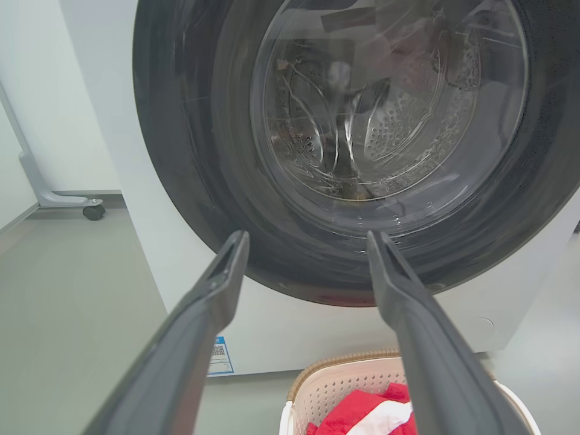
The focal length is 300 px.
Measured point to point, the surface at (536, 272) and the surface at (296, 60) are 45 centimetres apart.
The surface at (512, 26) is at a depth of 27 centimetres.
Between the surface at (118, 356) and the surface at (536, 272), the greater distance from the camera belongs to the surface at (118, 356).
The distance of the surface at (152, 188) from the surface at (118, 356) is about 47 centimetres.
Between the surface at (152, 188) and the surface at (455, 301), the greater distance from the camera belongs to the surface at (455, 301).
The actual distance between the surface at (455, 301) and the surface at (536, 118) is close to 27 centimetres.
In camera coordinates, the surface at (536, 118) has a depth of 31 centimetres.
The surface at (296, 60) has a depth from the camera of 29 centimetres.
